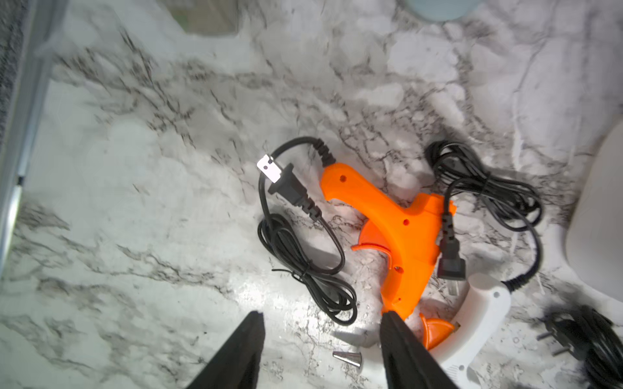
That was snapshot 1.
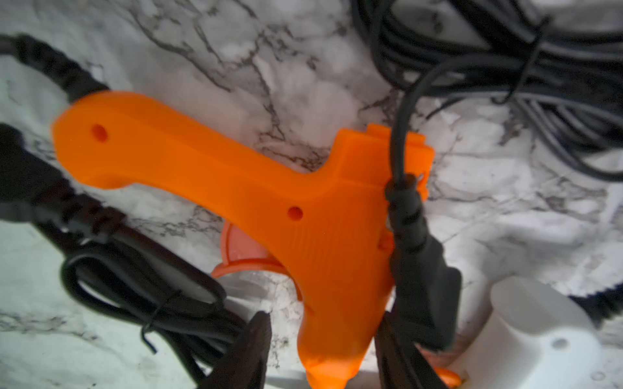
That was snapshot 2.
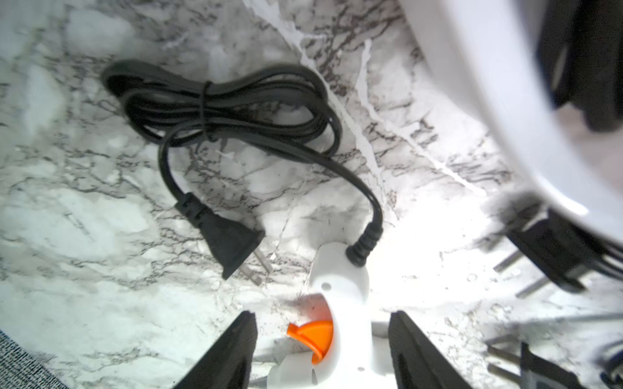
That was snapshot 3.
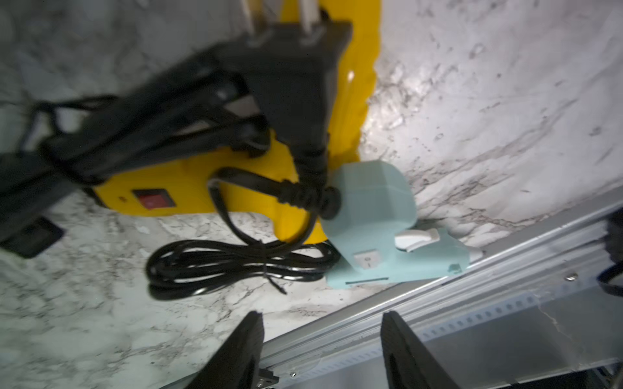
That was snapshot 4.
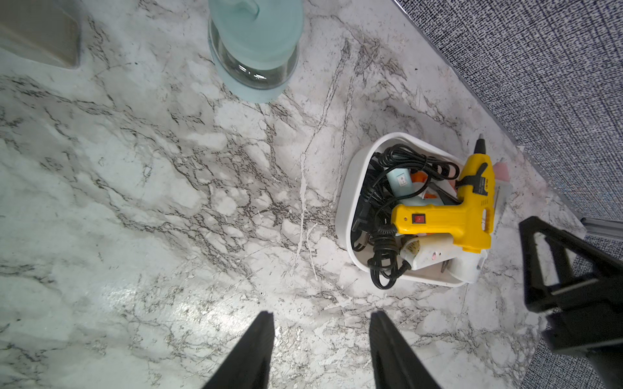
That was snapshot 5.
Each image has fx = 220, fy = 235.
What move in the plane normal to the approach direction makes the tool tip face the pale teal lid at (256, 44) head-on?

About 4 cm left and 11 cm up.

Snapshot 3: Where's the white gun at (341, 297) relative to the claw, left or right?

That's right.

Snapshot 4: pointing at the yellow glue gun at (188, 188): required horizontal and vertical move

5 cm left and 5 cm up.

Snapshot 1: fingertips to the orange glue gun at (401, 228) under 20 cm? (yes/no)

yes

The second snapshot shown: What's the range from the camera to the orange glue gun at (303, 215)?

Maybe 6 cm.

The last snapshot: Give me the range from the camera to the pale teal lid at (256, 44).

Roughly 16 cm from the viewpoint.

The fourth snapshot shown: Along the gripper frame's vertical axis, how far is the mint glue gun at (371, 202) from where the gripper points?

Jog 6 cm up.

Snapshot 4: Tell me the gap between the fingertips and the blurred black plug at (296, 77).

It measures 9 cm.

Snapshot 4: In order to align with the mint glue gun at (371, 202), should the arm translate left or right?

Hmm, right.

